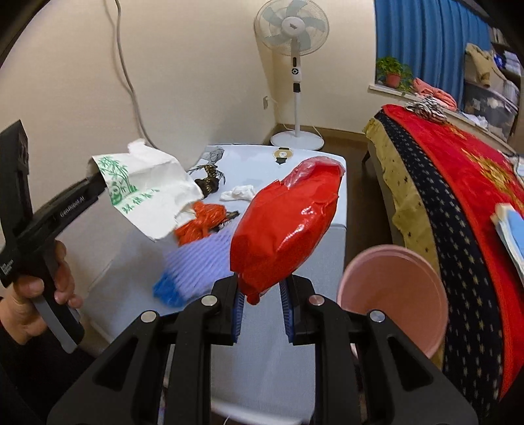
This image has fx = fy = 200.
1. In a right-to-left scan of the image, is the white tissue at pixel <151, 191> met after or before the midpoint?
after
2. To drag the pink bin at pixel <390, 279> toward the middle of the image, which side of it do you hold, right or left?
left
